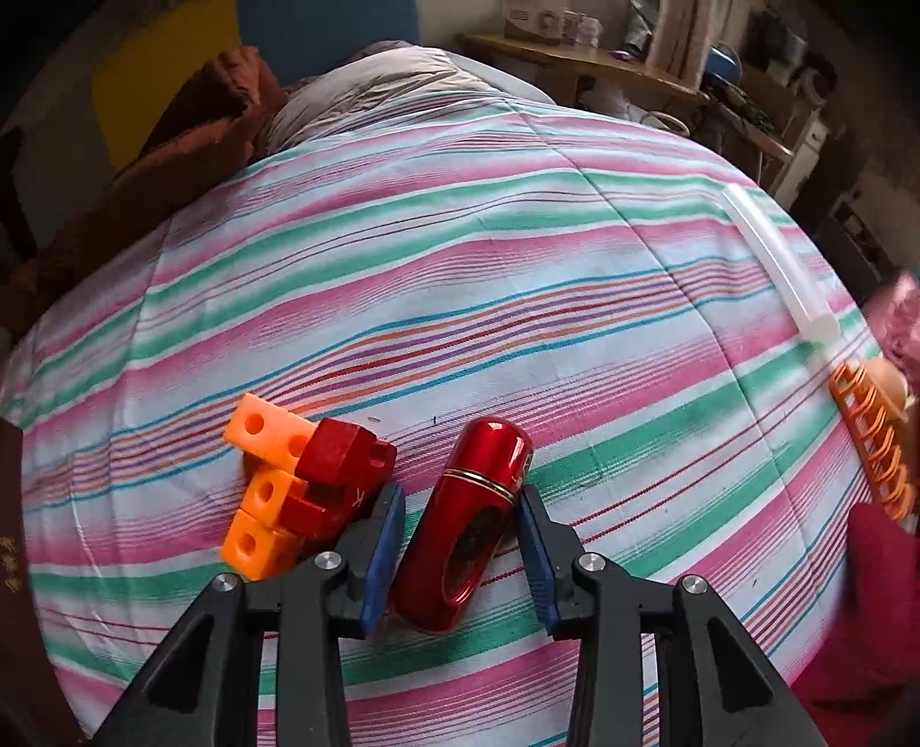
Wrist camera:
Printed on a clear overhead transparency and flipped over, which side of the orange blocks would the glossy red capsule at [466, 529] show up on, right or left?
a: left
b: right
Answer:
a
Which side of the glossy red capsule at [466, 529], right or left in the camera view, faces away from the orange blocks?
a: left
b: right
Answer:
b
